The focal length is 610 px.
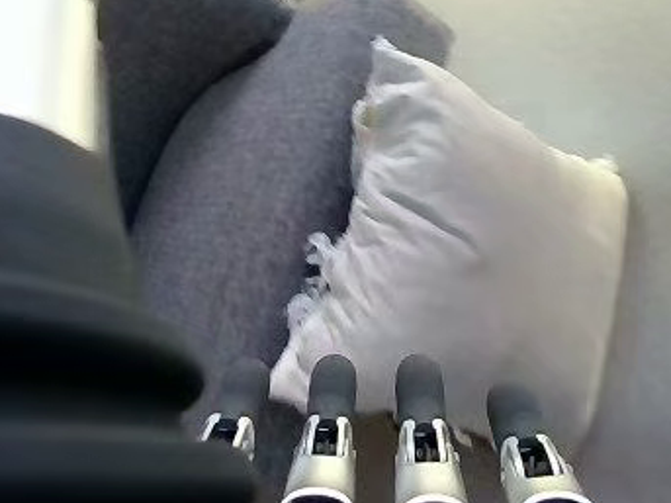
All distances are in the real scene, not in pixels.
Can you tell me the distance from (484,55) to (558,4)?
155mm

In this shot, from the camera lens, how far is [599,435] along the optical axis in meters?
0.725

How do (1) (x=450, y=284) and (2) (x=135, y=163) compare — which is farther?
(2) (x=135, y=163)

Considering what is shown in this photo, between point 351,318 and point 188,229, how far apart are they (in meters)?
0.344

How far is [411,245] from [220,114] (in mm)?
449

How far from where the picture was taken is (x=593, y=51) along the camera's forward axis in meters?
0.933

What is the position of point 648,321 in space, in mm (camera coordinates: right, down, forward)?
(372, 84, 725)

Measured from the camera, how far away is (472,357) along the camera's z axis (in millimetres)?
616

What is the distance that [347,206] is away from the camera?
0.703 meters

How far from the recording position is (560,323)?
0.667 metres

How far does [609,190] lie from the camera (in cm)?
75.8

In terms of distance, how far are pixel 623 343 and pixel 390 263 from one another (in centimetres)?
34.9

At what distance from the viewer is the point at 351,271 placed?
0.605 meters

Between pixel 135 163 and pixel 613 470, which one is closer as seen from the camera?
pixel 613 470

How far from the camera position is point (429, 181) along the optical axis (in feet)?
1.948

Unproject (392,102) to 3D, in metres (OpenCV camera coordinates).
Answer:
(0.057, -0.154, 0.625)

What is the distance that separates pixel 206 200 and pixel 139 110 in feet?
1.198

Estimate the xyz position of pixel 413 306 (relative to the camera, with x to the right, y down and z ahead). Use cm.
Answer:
(7.4, 5.3, 58.4)

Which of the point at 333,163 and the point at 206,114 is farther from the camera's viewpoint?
the point at 206,114

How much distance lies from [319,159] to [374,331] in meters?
0.215

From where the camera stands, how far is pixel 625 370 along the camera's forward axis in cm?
72.6
